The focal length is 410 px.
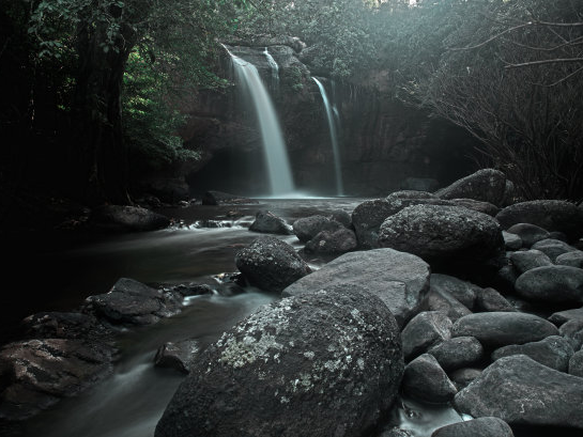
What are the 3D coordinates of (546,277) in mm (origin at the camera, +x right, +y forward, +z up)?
(2677, 4315, -619)

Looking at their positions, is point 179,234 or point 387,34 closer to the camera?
point 179,234

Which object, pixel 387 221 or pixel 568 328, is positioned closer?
pixel 568 328

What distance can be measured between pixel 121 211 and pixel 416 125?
61.4ft

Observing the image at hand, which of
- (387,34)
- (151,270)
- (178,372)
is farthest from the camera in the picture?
(387,34)

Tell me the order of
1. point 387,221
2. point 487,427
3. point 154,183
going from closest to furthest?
point 487,427
point 387,221
point 154,183

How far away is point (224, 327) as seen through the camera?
4143 millimetres

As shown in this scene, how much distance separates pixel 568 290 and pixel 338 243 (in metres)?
3.46

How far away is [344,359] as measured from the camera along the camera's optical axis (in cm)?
217

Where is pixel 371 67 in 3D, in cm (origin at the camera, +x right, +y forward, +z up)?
(454, 2329, 853)

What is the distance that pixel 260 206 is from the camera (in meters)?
15.8

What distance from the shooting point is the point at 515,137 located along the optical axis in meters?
11.7

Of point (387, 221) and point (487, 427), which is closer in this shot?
point (487, 427)

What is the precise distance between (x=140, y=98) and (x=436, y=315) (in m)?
12.1

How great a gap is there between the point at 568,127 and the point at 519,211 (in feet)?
9.67

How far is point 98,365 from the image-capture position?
3.28 meters

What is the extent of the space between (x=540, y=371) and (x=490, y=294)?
1.95m

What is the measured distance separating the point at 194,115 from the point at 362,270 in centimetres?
1636

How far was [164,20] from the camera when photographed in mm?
8078

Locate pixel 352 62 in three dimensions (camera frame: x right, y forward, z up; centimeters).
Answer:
(343, 2319, 879)

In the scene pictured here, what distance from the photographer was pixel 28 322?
12.3 ft

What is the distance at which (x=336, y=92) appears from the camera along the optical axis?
2285 cm

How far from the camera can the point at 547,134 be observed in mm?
9493
